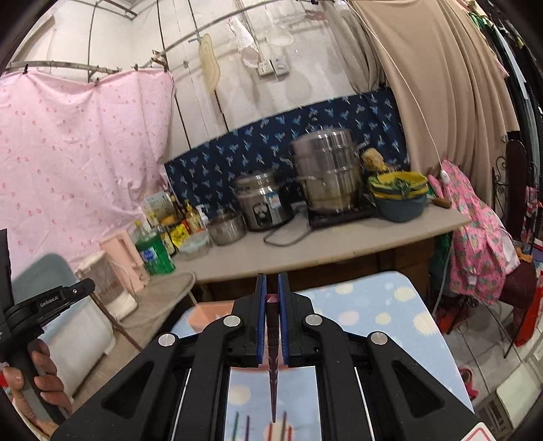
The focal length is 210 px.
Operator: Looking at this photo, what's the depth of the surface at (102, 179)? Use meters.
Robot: 0.73 meters.
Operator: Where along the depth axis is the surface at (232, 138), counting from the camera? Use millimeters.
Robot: 1087 millimeters.
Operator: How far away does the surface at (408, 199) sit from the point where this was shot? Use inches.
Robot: 24 inches.
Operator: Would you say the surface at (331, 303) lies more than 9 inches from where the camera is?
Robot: Yes.
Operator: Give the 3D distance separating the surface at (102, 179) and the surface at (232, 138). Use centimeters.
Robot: 73 centimeters.
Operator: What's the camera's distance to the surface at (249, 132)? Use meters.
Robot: 1.06 meters.
